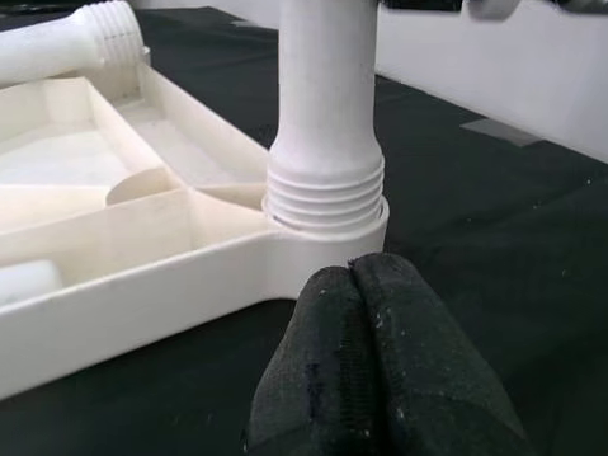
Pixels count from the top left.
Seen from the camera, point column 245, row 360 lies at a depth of 21.7 cm.
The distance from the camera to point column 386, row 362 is 6.6 cm.
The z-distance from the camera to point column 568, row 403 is 21.6 cm.
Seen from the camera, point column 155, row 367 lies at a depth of 21.3 cm.
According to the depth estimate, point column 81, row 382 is 20.6 cm from the camera.
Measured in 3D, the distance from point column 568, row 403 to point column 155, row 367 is 17.5 cm.
